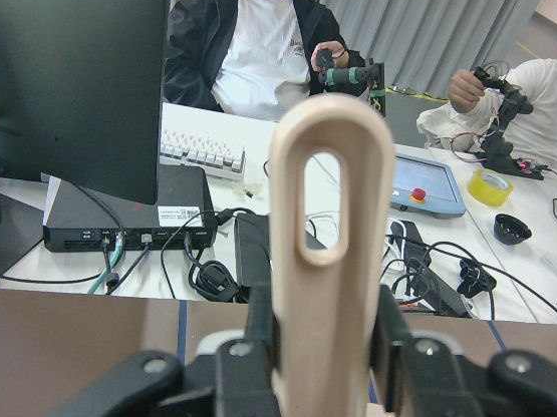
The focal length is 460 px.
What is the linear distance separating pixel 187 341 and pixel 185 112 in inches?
29.36

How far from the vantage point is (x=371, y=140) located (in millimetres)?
118

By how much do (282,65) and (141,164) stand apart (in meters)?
1.014

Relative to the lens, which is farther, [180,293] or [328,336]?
[180,293]

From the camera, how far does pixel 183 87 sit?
1.499 meters

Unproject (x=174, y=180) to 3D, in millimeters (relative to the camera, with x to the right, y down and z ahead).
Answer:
(-199, -53, 887)

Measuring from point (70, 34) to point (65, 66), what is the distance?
42 mm

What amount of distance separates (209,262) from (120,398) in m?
0.681

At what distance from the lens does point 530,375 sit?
0.098m

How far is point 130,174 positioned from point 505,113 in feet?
4.337

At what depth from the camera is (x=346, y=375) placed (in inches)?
6.07

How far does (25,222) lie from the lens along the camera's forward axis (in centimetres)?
74.6

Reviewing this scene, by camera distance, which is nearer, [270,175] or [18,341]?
[270,175]

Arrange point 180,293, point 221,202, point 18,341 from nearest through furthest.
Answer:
point 18,341 → point 180,293 → point 221,202

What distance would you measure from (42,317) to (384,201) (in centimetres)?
57.3

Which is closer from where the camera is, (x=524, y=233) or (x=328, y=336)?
(x=328, y=336)

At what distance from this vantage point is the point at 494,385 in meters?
0.102

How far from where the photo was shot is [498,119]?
153.1 centimetres

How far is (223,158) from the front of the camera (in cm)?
100.5

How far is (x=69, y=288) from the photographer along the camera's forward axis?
0.669 metres

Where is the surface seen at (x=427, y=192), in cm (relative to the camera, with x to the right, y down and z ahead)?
(38.4, -4.0, 119.4)

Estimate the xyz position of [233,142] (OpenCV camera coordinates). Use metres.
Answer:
(-0.111, -0.161, 1.141)

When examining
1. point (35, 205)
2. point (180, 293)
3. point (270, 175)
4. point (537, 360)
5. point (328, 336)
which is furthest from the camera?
point (35, 205)
